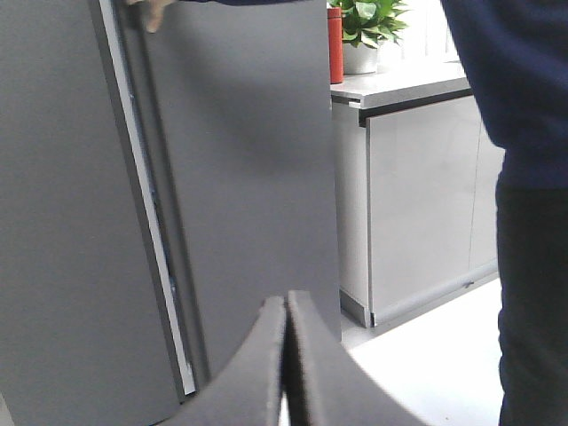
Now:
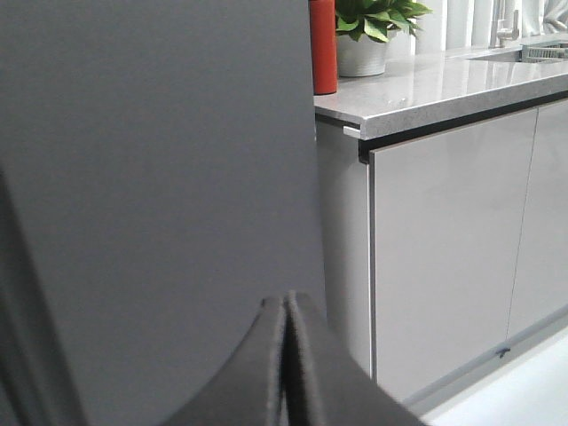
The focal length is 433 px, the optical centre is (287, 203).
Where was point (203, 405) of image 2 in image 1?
on the gripper
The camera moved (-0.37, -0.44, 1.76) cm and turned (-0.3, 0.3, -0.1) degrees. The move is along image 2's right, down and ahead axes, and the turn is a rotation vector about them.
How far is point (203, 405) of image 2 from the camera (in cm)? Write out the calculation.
In image 1: it moves with the camera, so can't triangulate
Depth by eye ≈ 6.8 cm
